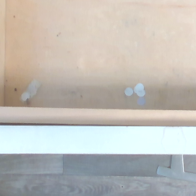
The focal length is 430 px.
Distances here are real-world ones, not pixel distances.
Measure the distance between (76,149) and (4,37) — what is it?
6.37 inches

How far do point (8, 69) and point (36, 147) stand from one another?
13.2 cm

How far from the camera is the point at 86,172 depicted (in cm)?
110.3

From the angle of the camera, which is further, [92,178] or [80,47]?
[92,178]

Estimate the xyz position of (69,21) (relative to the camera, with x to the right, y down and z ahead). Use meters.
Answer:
(-0.027, -0.071, 0.407)

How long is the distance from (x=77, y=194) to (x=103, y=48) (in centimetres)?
75.5

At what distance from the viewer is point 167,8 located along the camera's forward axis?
0.401 meters

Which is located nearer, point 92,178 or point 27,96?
point 27,96

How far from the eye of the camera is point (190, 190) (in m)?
1.084

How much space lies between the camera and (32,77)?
1.334ft

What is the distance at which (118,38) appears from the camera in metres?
0.402

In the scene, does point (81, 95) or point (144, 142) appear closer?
point (144, 142)

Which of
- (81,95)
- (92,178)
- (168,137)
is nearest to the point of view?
(168,137)

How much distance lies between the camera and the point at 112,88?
40.0 cm

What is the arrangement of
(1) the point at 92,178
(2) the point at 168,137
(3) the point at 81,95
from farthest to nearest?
(1) the point at 92,178 → (3) the point at 81,95 → (2) the point at 168,137

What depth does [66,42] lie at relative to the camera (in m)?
0.405

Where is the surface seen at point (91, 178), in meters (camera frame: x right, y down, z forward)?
(-0.017, 0.204, 1.100)

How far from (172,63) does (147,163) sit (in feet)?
2.394

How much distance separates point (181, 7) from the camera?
0.400 meters

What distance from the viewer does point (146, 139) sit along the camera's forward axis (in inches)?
11.55

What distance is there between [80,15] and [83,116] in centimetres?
12.9

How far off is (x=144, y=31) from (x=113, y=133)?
14.0 centimetres

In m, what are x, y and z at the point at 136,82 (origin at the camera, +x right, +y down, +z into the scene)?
(0.036, -0.014, 0.399)
